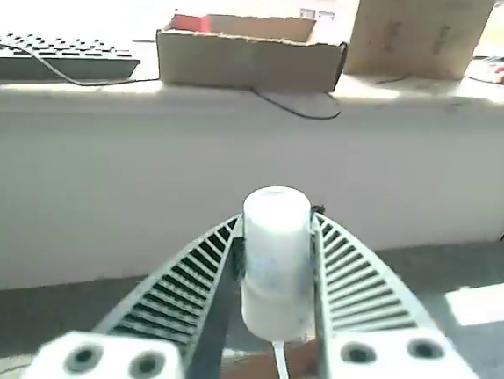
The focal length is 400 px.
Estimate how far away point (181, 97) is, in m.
0.448
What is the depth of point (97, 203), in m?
0.473
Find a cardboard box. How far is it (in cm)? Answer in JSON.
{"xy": [246, 53], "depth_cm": 46.9}
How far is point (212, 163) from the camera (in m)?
0.489
